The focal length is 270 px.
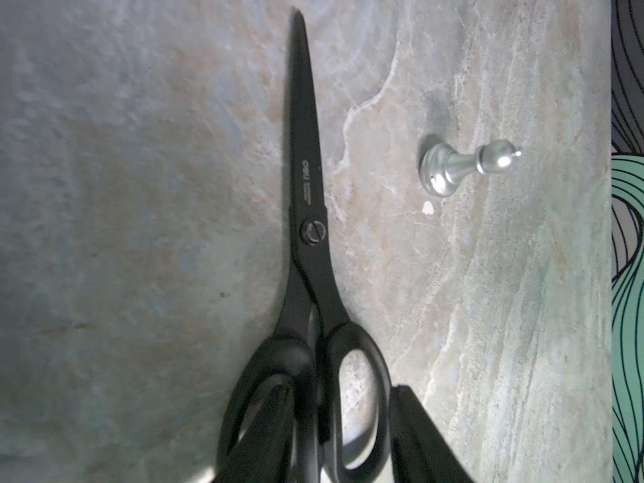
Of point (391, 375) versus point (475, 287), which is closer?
point (391, 375)

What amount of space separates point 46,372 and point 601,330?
18.67 inches

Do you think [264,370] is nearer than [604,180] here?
Yes

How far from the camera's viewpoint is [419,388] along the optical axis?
5.59 inches

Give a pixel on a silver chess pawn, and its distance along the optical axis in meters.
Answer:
(457, 167), 0.136 meters

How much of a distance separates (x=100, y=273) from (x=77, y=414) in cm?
3.7

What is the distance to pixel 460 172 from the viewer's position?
0.445 ft

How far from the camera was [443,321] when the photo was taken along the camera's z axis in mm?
151

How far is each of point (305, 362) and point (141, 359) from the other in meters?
0.053

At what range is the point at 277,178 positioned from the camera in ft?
0.355

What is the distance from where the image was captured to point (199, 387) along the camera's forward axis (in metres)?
0.096

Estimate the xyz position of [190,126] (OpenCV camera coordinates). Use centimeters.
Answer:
(-4.4, -3.6, 9.6)

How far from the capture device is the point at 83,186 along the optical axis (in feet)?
0.275

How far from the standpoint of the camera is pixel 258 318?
10.5 centimetres

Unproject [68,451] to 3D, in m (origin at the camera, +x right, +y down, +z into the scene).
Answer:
(-0.071, 0.055, 0.080)

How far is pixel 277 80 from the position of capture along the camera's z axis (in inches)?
4.27

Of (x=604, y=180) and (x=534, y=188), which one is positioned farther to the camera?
(x=604, y=180)

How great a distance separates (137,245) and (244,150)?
0.046 m
